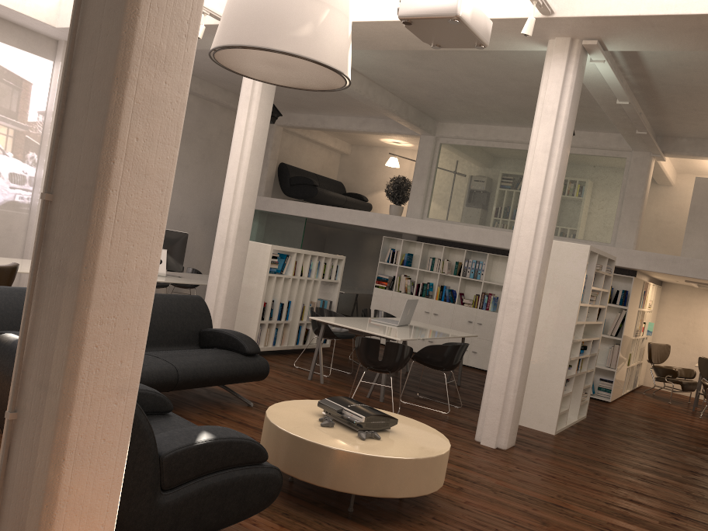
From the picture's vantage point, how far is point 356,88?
42.4ft

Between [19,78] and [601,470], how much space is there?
38.4ft

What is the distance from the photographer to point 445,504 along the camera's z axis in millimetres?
6041

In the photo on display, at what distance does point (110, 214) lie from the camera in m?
2.84

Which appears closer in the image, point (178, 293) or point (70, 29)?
point (70, 29)

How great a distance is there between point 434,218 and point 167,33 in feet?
44.2

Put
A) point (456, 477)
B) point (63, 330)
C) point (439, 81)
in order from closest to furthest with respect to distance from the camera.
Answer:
point (63, 330)
point (456, 477)
point (439, 81)

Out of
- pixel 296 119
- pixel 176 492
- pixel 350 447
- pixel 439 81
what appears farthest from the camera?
pixel 296 119

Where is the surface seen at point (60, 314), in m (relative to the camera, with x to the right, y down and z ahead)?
(-1.22, 0.20, 2.86)

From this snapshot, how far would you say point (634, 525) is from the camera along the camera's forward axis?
21.0 feet

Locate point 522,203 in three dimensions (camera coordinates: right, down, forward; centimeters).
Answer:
(206, -76, 840)

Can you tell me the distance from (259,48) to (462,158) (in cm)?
1045

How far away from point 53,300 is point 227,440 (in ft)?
5.48

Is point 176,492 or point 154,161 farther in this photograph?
point 176,492

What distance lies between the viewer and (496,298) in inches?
577

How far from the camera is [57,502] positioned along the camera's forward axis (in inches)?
112

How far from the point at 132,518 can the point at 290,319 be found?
27.8 feet

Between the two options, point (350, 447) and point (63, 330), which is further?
point (350, 447)

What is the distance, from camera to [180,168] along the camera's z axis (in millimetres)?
16363

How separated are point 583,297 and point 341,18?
5.85 m

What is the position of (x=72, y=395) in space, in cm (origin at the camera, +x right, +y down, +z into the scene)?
(-116, 54, 283)

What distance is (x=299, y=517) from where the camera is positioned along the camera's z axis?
5204mm

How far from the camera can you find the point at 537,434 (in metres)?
9.50
